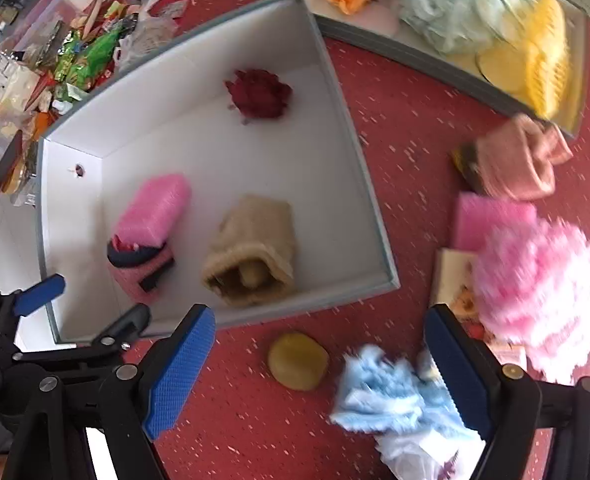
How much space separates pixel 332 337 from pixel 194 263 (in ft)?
0.461

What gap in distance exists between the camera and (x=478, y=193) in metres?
0.208

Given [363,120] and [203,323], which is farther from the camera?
[363,120]

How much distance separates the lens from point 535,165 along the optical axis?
6.37 inches

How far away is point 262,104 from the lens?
231mm

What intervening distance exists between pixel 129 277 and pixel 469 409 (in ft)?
0.860

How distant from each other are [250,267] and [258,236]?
0.023 meters

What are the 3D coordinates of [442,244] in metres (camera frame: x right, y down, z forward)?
(0.119, 0.005, 0.228)

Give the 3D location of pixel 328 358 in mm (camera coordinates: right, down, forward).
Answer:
(27, 100, 244)

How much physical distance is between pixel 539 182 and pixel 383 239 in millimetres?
136

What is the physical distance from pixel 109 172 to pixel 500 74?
1.422 feet

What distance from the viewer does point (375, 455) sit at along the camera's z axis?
231mm

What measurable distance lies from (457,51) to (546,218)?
0.168m

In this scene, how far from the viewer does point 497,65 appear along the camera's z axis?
21.0cm

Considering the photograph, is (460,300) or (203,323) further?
(460,300)

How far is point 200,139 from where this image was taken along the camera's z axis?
0.282 m

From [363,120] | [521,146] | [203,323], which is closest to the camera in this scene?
[203,323]

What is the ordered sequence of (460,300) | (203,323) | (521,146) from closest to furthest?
1. (203,323)
2. (521,146)
3. (460,300)

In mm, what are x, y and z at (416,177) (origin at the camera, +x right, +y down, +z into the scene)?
(100, -51, 236)

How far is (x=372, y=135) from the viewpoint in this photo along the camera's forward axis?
245 mm

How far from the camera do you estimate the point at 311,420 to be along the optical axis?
0.247 meters

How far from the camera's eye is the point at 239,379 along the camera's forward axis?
265 millimetres

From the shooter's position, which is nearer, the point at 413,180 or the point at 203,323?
the point at 203,323
